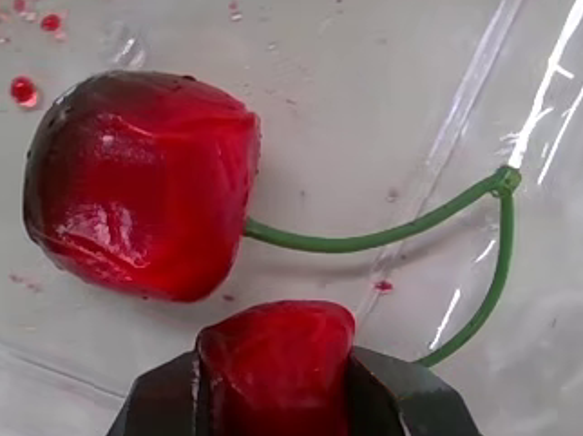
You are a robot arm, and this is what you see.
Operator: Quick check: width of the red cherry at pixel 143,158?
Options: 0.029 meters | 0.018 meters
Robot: 0.029 meters
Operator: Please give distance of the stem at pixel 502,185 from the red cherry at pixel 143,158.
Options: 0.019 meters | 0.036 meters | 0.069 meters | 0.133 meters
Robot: 0.069 meters
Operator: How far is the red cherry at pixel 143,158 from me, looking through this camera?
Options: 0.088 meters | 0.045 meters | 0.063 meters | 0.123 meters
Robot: 0.088 meters
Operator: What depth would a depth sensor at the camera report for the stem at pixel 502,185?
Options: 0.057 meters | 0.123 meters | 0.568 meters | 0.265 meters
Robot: 0.123 meters
